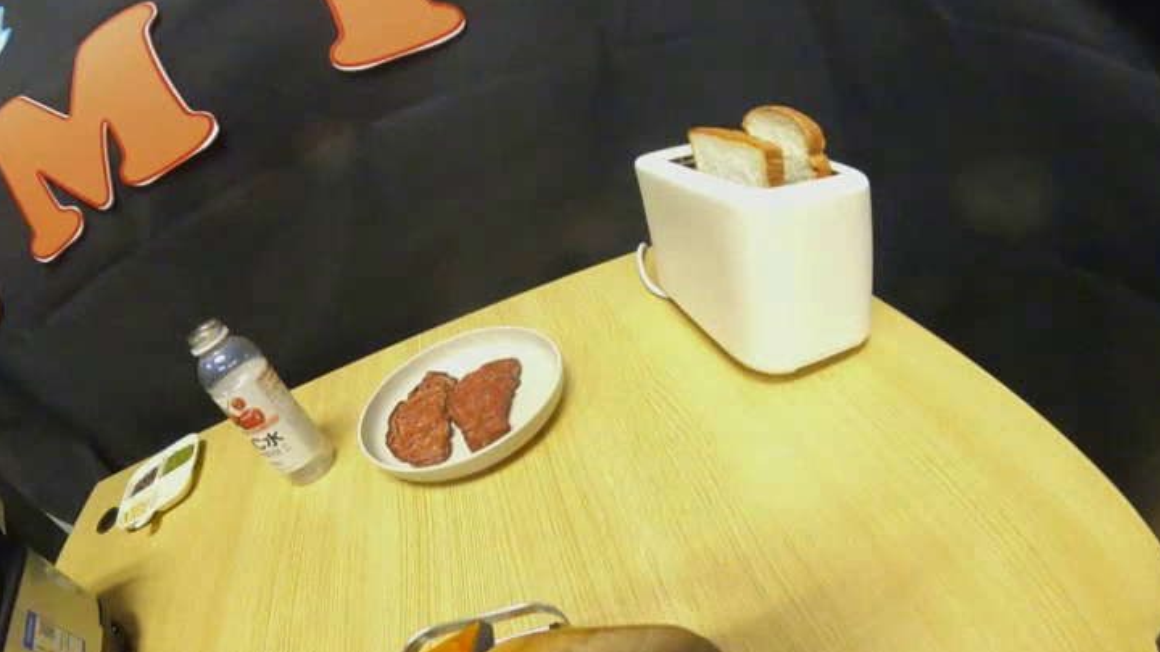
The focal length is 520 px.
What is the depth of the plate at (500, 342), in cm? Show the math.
Physical size: about 20.6 cm
Opposite edges: (364, 455), (560, 357)
Size in pixels = sqrt((560 - 364)^2 + (455 - 357)^2) = 219 px
Depth = focal length * physical size / size in pixels = 520 * 20.6 / 219 = 48.9 cm
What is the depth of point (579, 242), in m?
0.633
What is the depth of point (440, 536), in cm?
36.0
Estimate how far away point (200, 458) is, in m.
0.625
